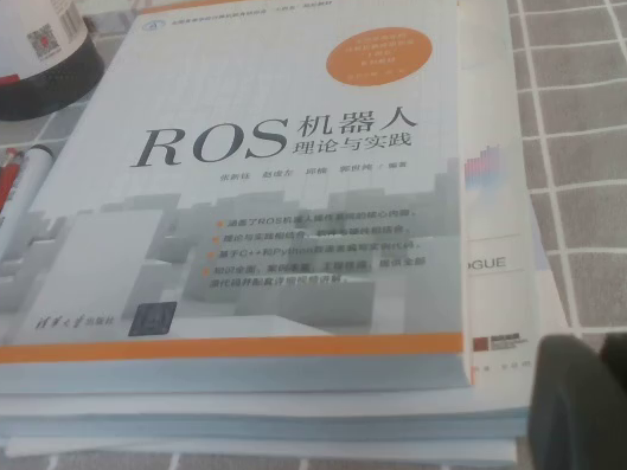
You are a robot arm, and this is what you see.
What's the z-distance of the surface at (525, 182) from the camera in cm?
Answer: 29.1cm
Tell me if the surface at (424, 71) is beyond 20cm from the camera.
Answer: yes
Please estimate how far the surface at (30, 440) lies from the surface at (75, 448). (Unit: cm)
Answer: 1.9cm
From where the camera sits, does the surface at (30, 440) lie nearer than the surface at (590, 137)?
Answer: yes
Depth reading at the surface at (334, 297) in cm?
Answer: 24.1cm
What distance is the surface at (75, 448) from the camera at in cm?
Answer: 26.2cm
